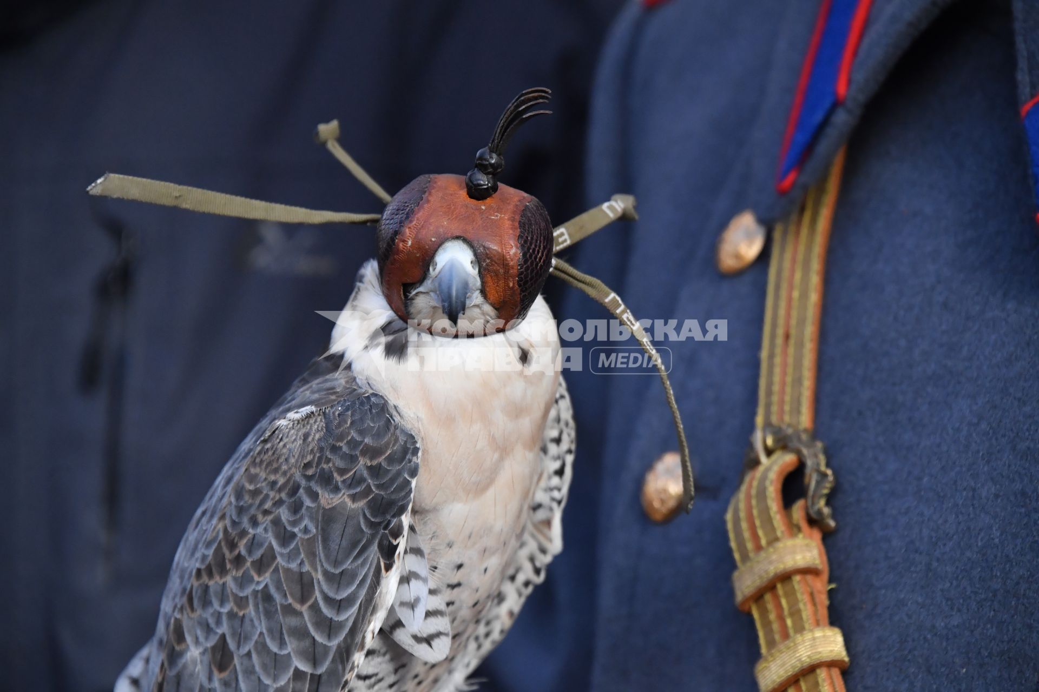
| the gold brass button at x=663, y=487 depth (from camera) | 36 cm. |
